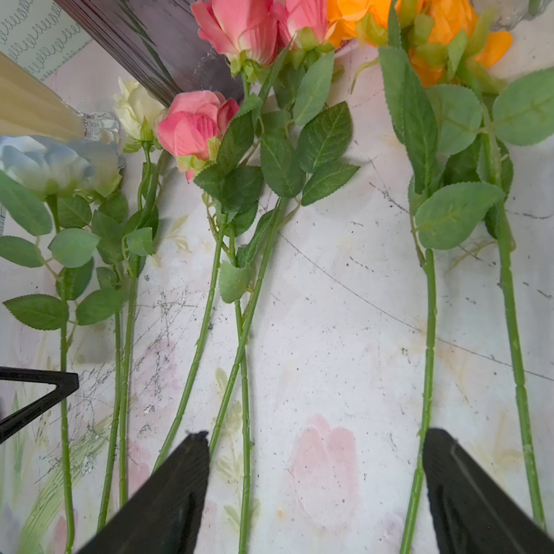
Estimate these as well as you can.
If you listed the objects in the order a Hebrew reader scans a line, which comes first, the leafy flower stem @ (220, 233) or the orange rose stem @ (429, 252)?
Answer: The orange rose stem
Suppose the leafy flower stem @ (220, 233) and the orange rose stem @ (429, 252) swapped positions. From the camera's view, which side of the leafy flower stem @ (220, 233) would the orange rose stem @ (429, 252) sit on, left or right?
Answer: Left
